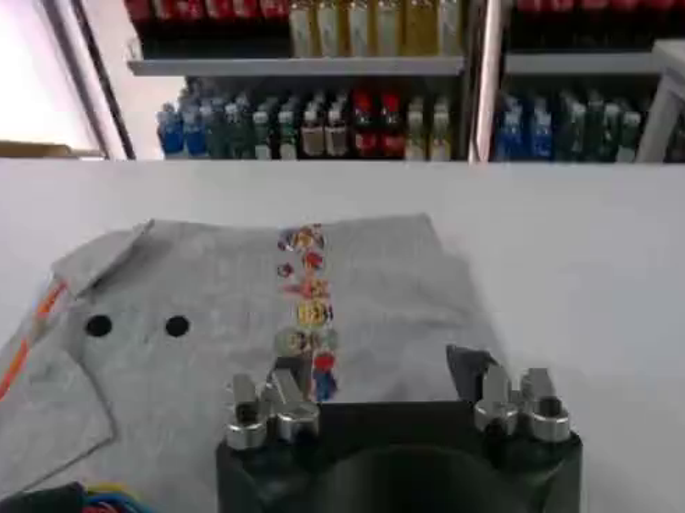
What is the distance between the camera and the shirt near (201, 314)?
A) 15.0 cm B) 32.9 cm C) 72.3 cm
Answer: B
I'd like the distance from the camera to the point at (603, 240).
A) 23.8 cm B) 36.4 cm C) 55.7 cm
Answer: B
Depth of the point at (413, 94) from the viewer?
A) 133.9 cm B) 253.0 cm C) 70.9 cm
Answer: A
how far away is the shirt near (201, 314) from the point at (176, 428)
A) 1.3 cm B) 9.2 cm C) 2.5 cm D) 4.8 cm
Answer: B
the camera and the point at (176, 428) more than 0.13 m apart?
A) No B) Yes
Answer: B
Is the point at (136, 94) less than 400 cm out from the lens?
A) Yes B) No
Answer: A
